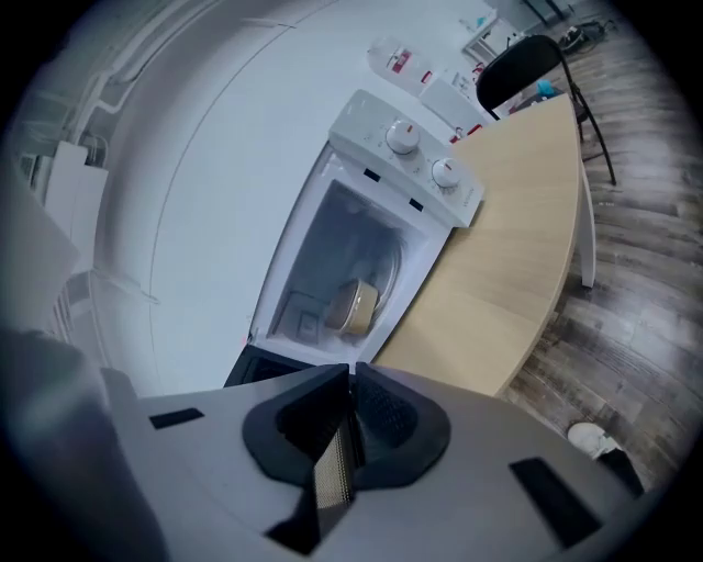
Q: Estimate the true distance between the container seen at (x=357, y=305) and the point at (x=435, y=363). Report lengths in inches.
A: Just about 6 in.
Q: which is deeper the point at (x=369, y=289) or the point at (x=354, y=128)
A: The point at (x=369, y=289).
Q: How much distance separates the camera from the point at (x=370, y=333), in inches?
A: Approximately 12 in.
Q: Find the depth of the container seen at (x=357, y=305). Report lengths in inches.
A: I'd estimate 12 in.
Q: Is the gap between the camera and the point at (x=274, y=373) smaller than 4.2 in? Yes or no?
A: no
